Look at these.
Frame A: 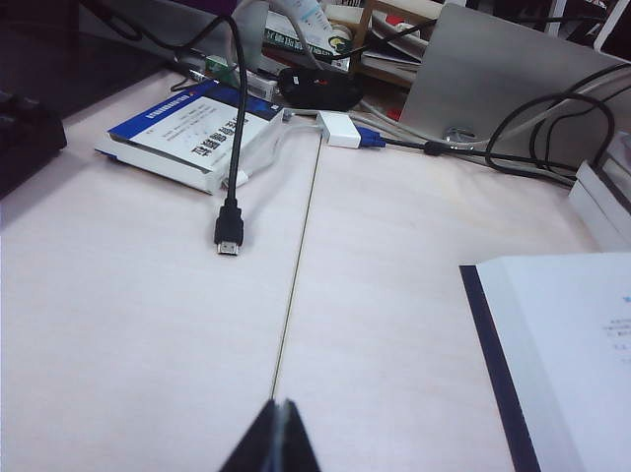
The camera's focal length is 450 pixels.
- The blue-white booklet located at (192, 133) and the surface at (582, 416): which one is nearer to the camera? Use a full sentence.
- Of the blue-white booklet located at (192, 133) and the surface at (582, 416), nearest the camera position is the surface at (582, 416).
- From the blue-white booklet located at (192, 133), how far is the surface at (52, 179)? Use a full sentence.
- The actual distance between the blue-white booklet located at (192, 133) and the surface at (52, 179) is close to 11.8 cm.
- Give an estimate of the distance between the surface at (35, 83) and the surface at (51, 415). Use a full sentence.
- A straight line from the surface at (35, 83) to the surface at (51, 415) would be 33.8 cm long.
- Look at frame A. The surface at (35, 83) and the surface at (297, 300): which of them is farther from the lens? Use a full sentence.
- Measured from the camera, the farther of the surface at (35, 83) and the surface at (297, 300) is the surface at (35, 83).
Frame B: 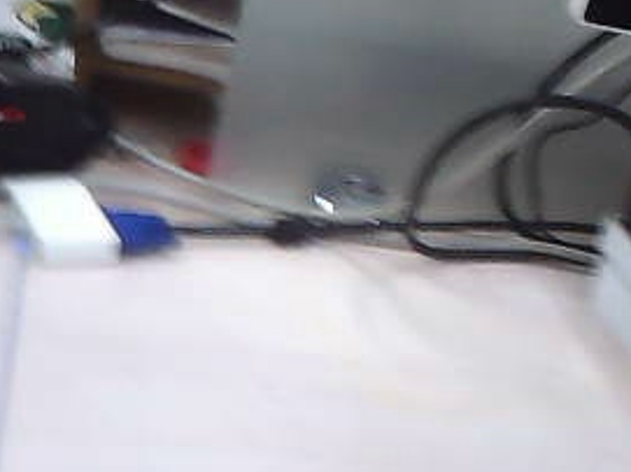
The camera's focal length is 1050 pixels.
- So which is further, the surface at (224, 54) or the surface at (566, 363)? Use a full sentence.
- Comparing how far the surface at (224, 54) and the surface at (566, 363) are from the camera, the farther is the surface at (224, 54).
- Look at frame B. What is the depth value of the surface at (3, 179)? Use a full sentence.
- The surface at (3, 179) is at a depth of 55.1 cm.
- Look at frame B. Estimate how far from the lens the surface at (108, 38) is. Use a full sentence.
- The camera sees the surface at (108, 38) at a depth of 62.4 cm.
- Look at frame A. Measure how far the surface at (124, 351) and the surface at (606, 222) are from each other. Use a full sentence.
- The distance from the surface at (124, 351) to the surface at (606, 222) is 48.7 cm.
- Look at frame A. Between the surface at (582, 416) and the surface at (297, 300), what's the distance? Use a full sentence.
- The direct distance between the surface at (582, 416) and the surface at (297, 300) works out to 18.6 cm.
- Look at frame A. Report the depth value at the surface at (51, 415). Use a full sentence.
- The camera depth at the surface at (51, 415) is 20.3 cm.
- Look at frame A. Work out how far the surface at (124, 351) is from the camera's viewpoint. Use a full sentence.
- From the lens, the surface at (124, 351) is about 23.8 cm away.
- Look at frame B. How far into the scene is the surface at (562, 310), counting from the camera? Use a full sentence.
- The surface at (562, 310) appears at a camera distance of 59.5 cm.
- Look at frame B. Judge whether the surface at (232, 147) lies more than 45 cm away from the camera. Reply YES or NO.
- YES.
